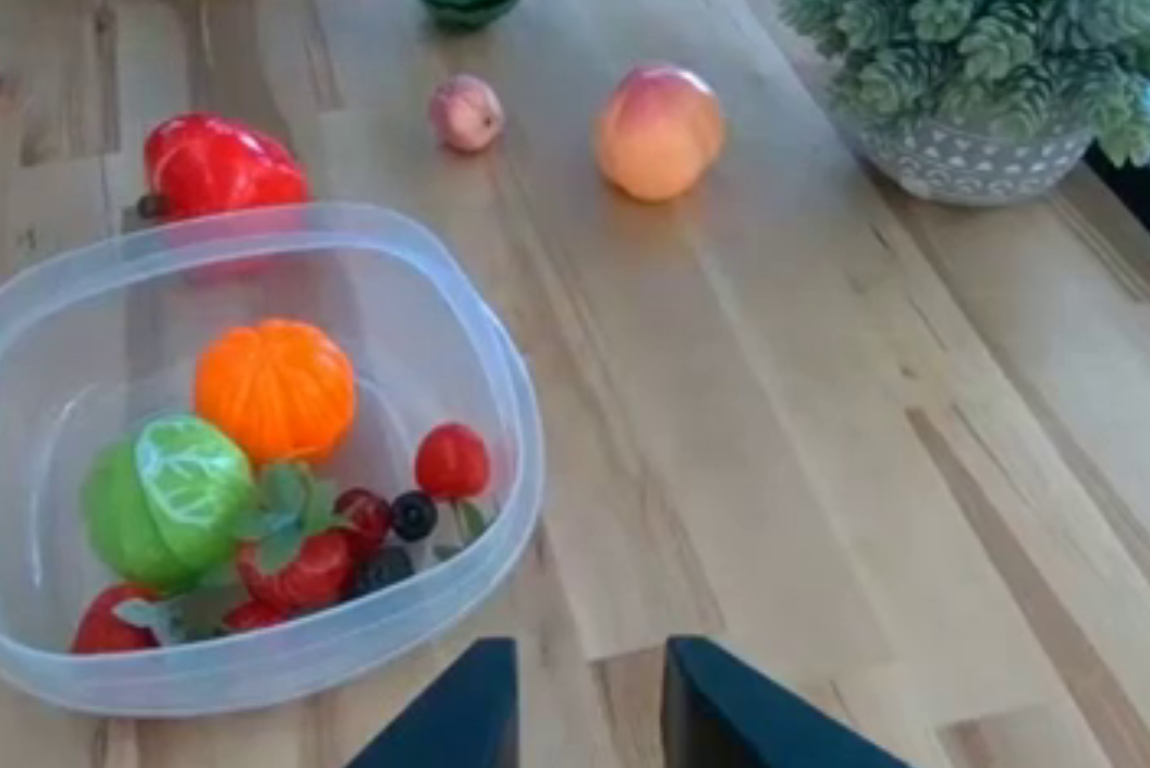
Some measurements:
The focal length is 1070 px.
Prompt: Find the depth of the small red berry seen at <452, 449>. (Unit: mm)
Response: 333 mm

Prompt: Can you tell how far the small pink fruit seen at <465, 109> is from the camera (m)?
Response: 0.453 m

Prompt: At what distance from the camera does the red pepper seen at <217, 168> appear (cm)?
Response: 38.9 cm

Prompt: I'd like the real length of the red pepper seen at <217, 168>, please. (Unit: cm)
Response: 5.6 cm

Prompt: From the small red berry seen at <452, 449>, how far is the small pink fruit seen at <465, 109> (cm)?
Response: 19.3 cm

